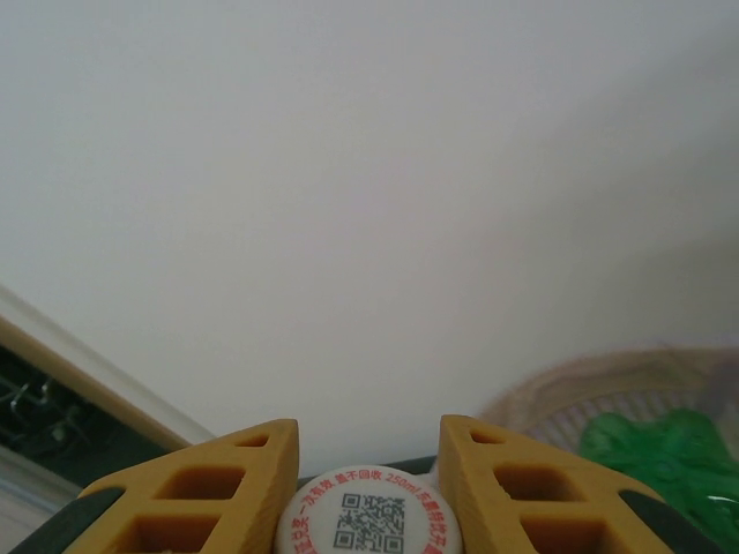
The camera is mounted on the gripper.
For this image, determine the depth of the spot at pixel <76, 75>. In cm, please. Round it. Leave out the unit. 35
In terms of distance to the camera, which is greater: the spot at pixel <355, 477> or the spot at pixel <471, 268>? spot at pixel <471, 268>
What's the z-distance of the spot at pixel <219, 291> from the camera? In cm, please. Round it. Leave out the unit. 48
